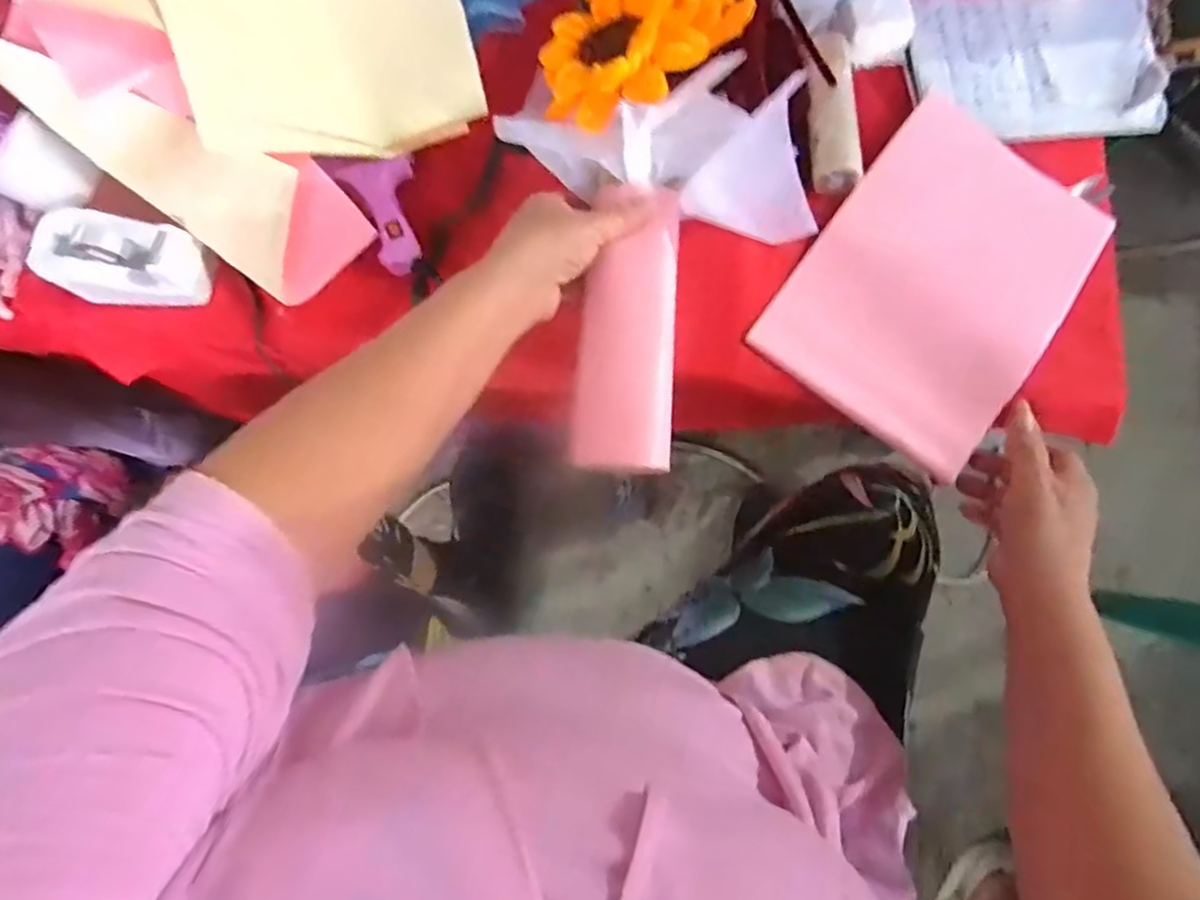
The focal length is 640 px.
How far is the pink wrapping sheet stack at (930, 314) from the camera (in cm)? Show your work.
Endpoints: (1029, 162), (847, 417)
Physical size ~ 24.3 cm
Size in pixels = sqrt((1029 - 847)**2 + (417 - 162)**2) = 313 px
Distance from the camera = focal length * physical size / size in pixels = 640 * 24.3 / 313 = 49.7 cm
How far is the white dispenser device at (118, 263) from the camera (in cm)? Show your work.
Endpoints: (29, 244), (211, 279)
Physical size ~ 13.2 cm
Size in pixels = sqrt((211 - 29)**2 + (279 - 244)**2) = 185 px
Distance from the camera = focal length * physical size / size in pixels = 640 * 13.2 / 185 = 45.7 cm
